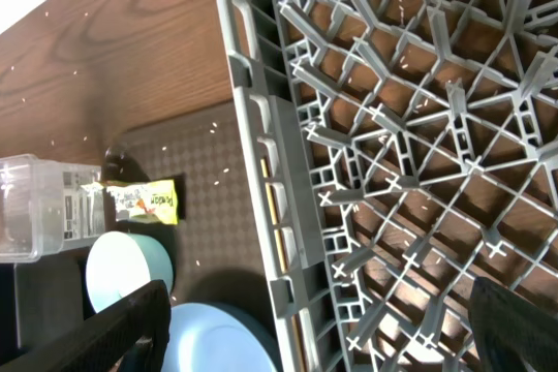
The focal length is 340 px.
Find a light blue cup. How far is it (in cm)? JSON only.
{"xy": [129, 261], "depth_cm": 44.2}
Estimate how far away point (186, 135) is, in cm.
42.6
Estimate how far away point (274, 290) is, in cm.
26.3
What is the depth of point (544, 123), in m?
0.26
